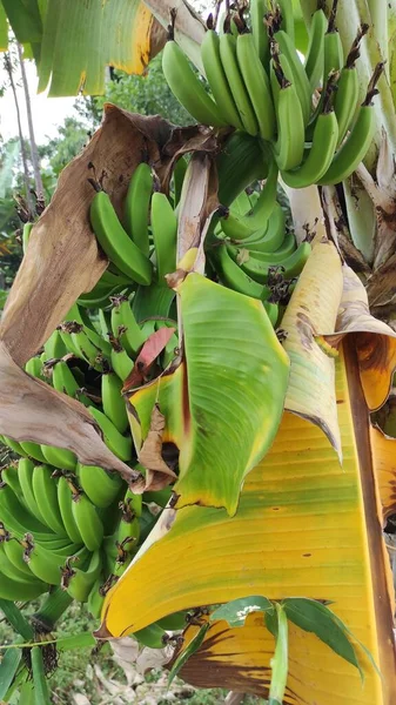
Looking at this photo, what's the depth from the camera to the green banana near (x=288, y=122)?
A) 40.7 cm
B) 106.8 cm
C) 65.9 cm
B) 106.8 cm
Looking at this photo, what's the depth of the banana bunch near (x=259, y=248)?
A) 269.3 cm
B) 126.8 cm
B) 126.8 cm
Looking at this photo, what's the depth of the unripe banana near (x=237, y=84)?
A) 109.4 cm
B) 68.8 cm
A) 109.4 cm
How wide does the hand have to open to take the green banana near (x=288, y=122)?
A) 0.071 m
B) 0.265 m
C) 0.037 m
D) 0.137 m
C) 0.037 m
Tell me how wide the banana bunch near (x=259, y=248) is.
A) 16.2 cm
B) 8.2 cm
A) 16.2 cm
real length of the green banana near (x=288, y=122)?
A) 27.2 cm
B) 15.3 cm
B) 15.3 cm
